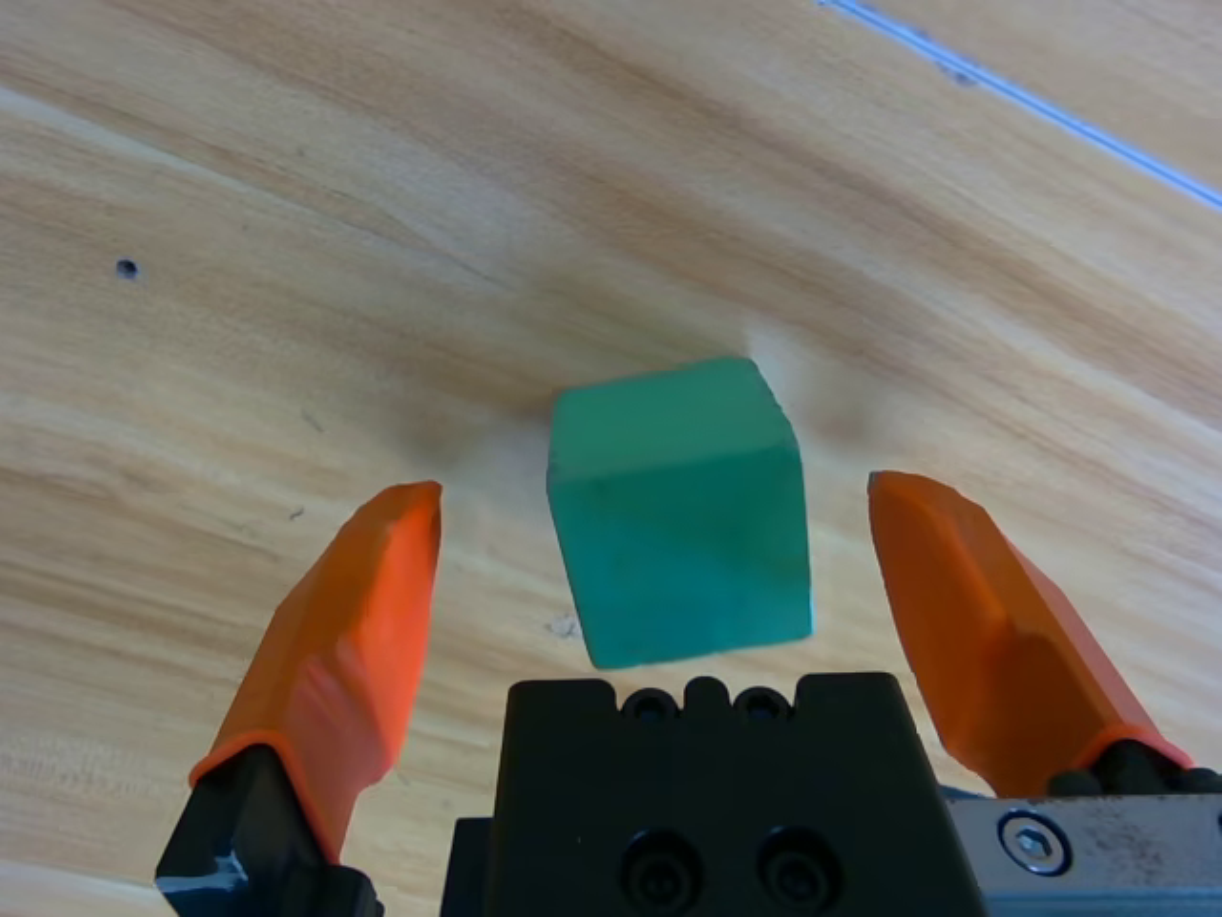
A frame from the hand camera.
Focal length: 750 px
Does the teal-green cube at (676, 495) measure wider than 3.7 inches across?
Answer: No
